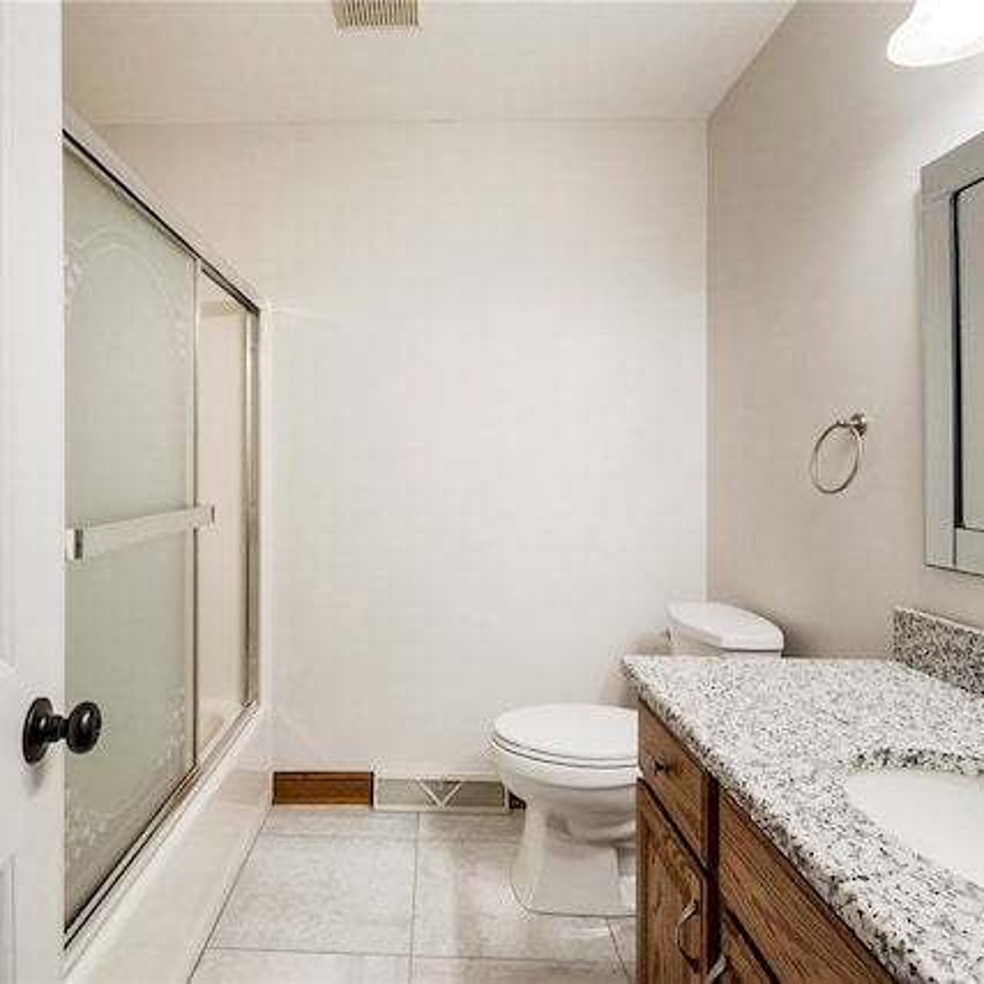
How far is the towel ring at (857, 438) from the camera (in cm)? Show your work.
Endpoints: (852, 412), (837, 494)
Real size ≈ 18.7 cm
Size in pixels = √((852 − 837)² + (494 − 412)²) = 83 px
Focal length ≈ 700 px
Distance from the camera = focal length × real size ÷ size in pixels = 700 × 18.7 ÷ 83 = 157.7 cm
